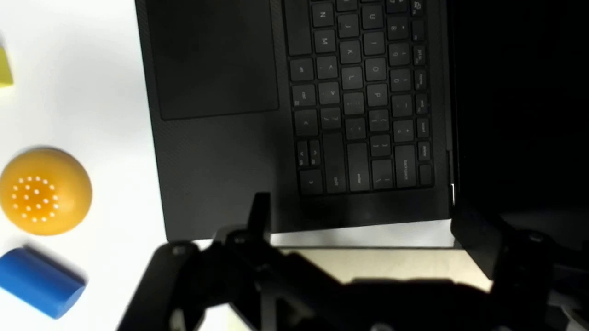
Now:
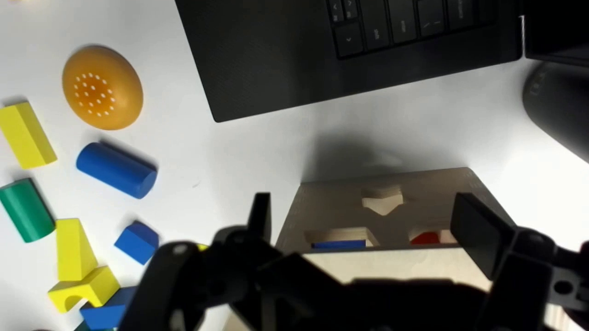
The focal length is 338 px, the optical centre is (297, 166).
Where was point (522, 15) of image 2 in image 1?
[452, 184]
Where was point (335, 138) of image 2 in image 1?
hidden
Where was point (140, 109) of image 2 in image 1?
[83, 216]
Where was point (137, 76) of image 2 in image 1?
[90, 183]
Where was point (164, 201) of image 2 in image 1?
[84, 320]
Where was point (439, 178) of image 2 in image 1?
hidden
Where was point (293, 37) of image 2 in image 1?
[260, 172]
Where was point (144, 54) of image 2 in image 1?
[104, 163]
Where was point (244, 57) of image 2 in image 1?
[210, 182]
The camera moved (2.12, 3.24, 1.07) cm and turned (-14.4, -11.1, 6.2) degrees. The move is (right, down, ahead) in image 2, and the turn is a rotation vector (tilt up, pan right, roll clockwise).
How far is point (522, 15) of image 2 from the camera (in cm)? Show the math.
Same point in image 1: (452, 184)
Lens distortion: small
Corrected for the turn = (452, 184) rotated by (14.4, 11.1, -6.2) degrees = (542, 71)
Disparity in y = 71 - 15 = 56 px
Pixels from centre = 71 - 166 = -95 px
Depth = (focal length · move down - pixels from centre · move ahead) / disparity = (338 · 3.24 - (-95) · 1.07) / 56 = (1095.12 - (-101.65)) / 56 = 1196.77 / 56 = 21.4 cm
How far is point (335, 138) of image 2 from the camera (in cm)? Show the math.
Same point in image 1: hidden, so can't triangulate
Estimated depth ≈ 27.6 cm
